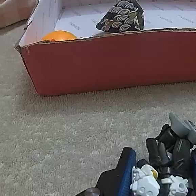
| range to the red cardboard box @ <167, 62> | 143 mm |
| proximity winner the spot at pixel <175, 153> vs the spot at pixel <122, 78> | The spot at pixel <175, 153> |
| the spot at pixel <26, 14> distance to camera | 255 mm |
